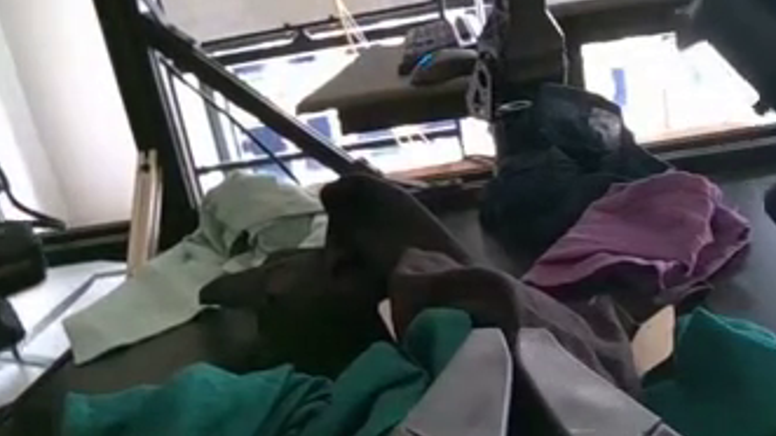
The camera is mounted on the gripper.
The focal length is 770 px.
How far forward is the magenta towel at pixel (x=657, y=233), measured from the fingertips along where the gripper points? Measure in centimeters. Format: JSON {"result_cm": 39.9}
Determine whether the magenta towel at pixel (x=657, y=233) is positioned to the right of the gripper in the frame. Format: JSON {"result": true}
